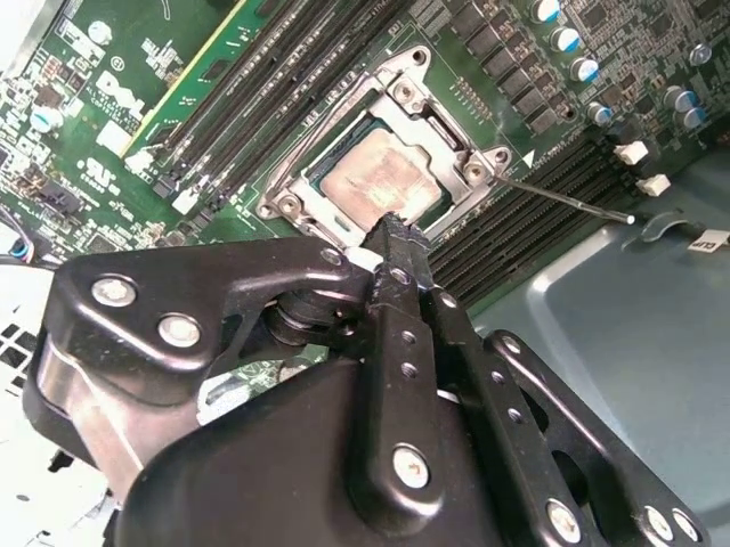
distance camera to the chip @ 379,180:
7.7in
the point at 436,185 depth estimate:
7.8in
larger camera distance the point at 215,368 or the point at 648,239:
the point at 648,239
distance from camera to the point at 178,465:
2.1in
